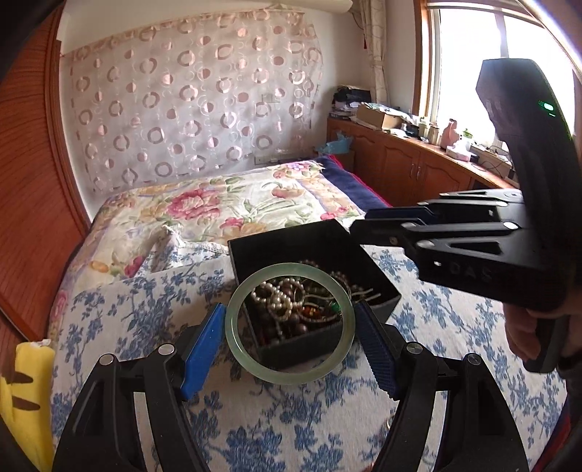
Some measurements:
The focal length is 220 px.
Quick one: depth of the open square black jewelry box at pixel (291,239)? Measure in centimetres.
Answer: That's 25 cm.
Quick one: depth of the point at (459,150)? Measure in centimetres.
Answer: That's 99 cm.
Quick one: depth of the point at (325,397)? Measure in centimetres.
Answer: That's 16 cm.
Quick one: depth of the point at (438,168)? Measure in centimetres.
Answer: That's 109 cm.
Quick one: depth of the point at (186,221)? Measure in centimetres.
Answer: That's 88 cm.
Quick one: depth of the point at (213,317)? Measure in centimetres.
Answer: That's 10 cm.
